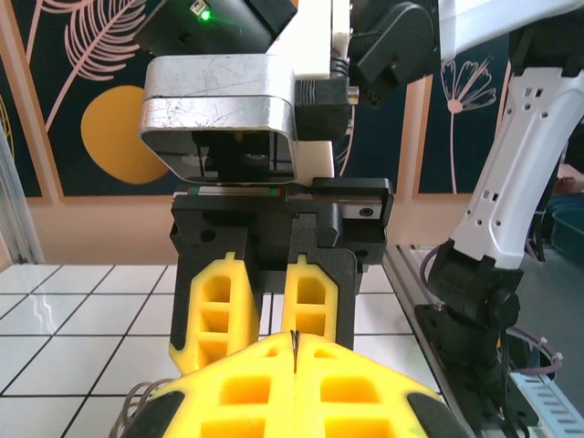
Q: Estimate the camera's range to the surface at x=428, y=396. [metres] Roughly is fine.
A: roughly 0.06 metres
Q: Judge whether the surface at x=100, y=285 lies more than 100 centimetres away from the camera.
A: no
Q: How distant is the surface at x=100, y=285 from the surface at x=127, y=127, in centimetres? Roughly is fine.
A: roughly 29 centimetres
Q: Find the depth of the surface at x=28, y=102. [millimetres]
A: roughly 643 millimetres
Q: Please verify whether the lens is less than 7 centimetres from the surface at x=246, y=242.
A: no
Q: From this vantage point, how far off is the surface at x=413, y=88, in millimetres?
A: roughly 631 millimetres
